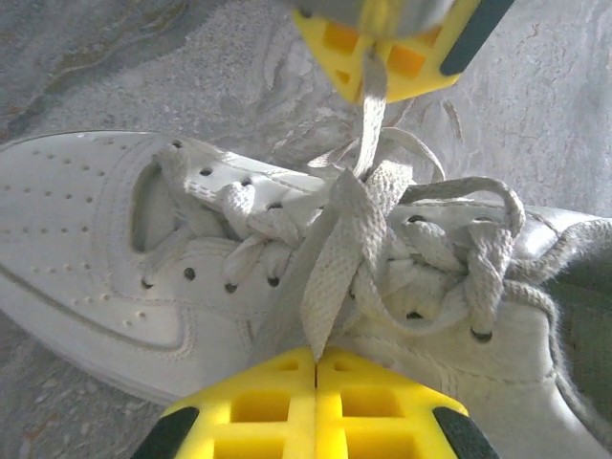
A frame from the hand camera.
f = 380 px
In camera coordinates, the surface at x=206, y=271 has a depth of 104 mm.
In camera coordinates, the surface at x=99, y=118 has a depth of 193 mm.
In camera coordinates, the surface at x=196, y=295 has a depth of 106 mm.
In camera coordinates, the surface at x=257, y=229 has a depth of 97 mm.
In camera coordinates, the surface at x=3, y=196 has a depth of 122 mm.
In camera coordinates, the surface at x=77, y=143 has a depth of 128 mm.
